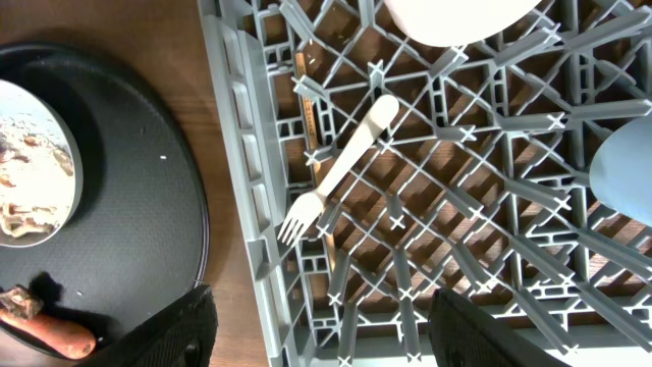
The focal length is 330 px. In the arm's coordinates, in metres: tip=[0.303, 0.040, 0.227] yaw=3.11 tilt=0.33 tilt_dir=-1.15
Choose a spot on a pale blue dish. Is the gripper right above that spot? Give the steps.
Pale blue dish: at (623, 173)
Going straight down, the gripper lands at: (360, 186)
Error right in the picture ≈ 0.181 m
Error up in the picture ≈ 0.024 m
Picture right, in the arm's axes = (cos(yaw), sin(yaw)) = (cos(3.11), sin(3.11)) = (-1.000, 0.032)
Picture up, in the arm's axes = (-sin(yaw), cos(yaw)) = (-0.032, -1.000)
Move = error right × picture right + error up × picture up = 0.181 × (-1.000, 0.032) + 0.024 × (-0.032, -1.000) = (-0.182, -0.018) m
Target = tip + move = (0.303, 0.040) + (-0.182, -0.018) = (0.121, 0.022) m
Distance to move = √((-0.182)² + (-0.018)²) = 0.183 m
Lined up (within 0.02 m)? 0.183 ≥ 0.02, so no
